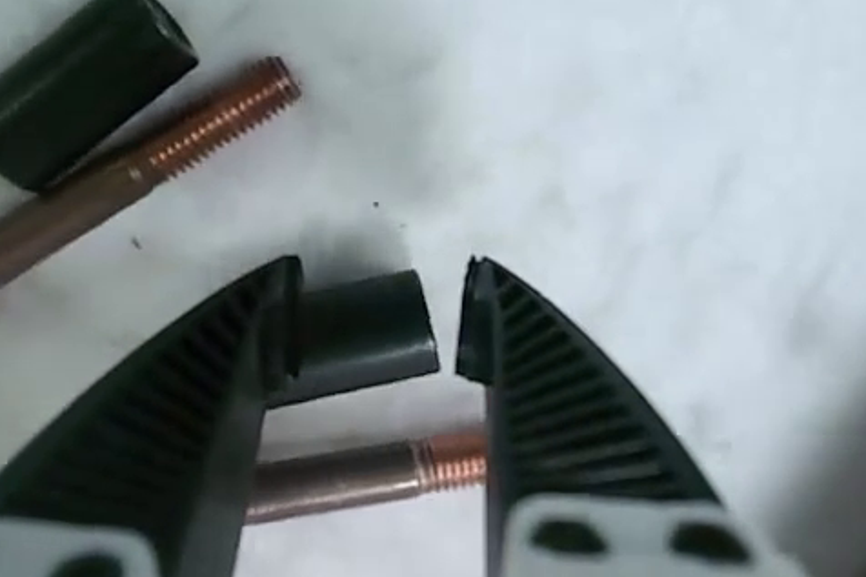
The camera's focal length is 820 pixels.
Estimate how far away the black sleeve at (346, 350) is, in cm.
12.8
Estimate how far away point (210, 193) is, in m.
0.141
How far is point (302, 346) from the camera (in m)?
0.126
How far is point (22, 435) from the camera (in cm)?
14.4
